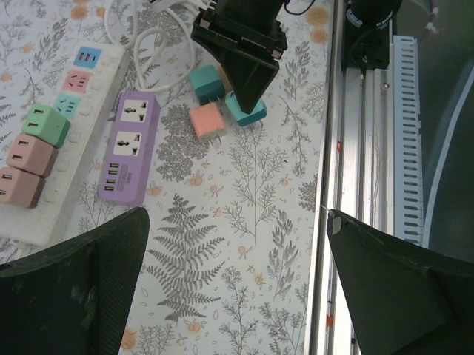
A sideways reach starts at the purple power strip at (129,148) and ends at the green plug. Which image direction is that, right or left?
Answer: left
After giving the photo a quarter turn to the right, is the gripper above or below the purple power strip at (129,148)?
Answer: below
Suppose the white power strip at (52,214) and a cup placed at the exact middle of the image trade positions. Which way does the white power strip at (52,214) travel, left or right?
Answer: right
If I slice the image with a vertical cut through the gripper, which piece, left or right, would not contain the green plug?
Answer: right
